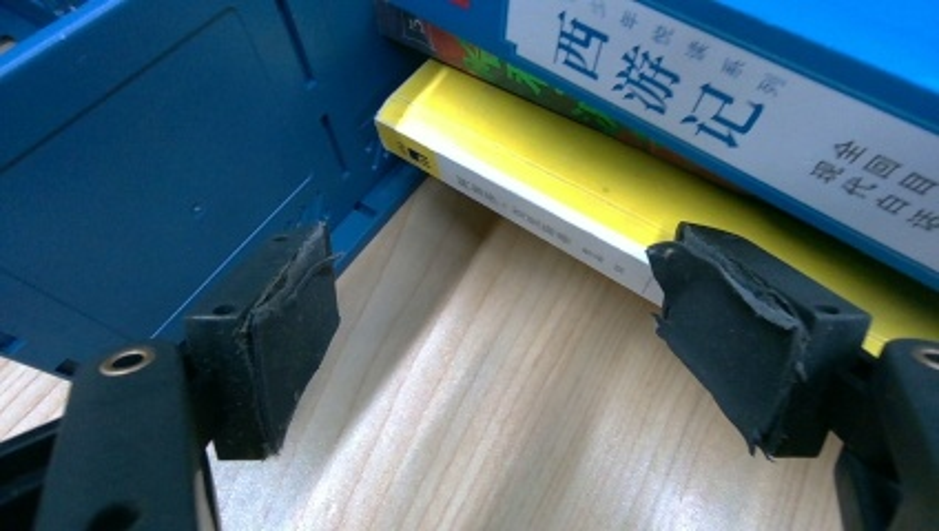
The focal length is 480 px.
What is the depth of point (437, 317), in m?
0.151
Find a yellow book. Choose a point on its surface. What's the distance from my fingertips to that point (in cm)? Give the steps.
Where the fingertips would meet: at (512, 274), depth ≈ 11.2 cm
Yellow book: at (521, 175), depth ≈ 11.4 cm
Ahead = object depth − fingertip depth = 11.4 − 11.2 = 0.2 cm
Right of the fingertips ≈ 0.2 cm
Down from the fingertips ≈ -2.3 cm
Straight-line distance = √(ahead² + right² + down²) = √(0.2² + 0.2² + (-2.3)²) = 2.3 cm
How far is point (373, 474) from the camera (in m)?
0.129
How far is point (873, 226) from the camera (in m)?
0.081
